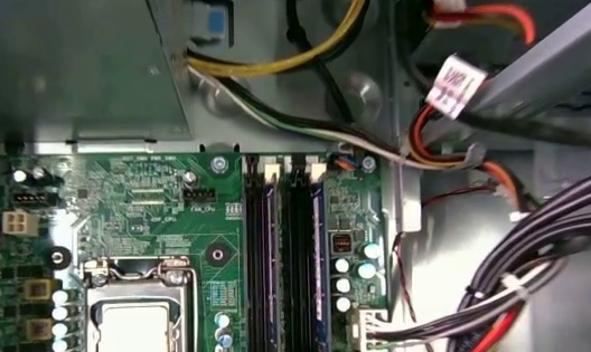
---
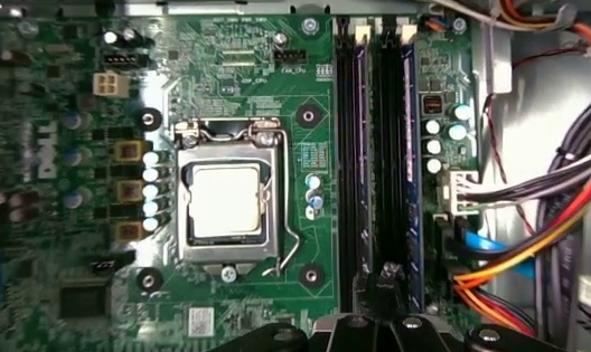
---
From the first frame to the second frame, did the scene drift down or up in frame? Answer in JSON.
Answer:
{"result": "up"}
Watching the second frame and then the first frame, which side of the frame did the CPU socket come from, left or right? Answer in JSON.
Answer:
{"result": "right"}
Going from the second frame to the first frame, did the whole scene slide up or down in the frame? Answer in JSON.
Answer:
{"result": "down"}
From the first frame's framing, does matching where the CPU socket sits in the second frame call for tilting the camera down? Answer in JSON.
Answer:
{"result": "yes"}
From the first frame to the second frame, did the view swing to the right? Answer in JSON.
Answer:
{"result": "no"}
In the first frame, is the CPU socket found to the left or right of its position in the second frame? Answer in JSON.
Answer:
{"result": "left"}
